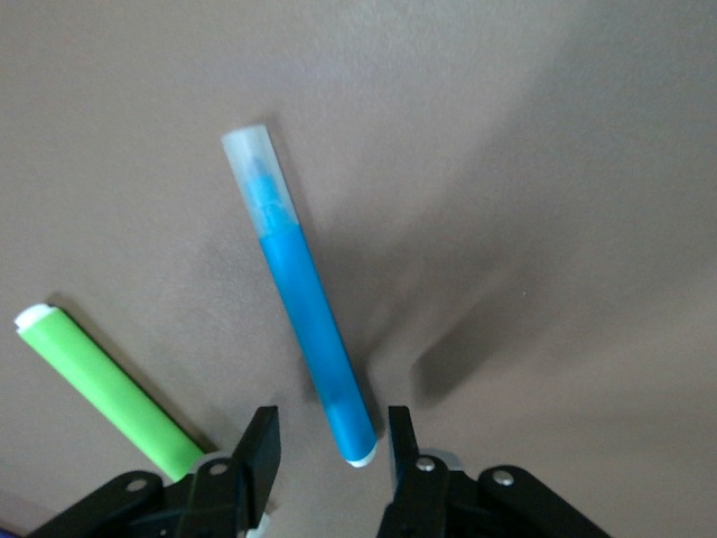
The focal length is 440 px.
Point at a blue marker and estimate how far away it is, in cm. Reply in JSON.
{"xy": [248, 146], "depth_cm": 14.0}
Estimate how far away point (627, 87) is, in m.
0.135
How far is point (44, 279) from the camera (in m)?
0.169
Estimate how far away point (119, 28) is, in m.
0.141
